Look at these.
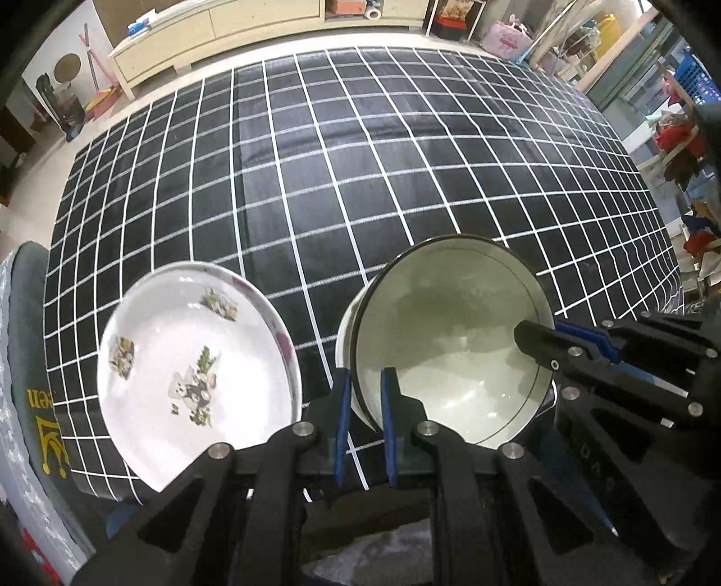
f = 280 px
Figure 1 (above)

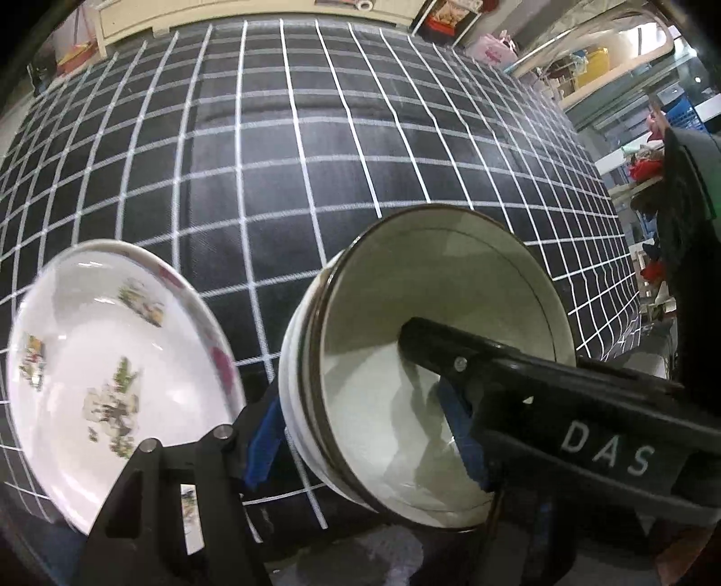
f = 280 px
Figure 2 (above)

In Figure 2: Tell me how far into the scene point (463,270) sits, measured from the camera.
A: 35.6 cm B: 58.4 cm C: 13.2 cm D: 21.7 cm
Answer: C
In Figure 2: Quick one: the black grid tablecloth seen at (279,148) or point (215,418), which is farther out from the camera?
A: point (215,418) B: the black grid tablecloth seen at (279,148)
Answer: B
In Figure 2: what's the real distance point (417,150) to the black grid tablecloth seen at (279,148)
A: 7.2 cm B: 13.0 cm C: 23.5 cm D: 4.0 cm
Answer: B
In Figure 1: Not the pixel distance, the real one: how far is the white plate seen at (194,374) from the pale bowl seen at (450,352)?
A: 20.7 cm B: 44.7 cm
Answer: A
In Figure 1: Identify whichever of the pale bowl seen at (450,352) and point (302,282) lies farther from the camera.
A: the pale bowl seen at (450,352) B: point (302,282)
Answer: B
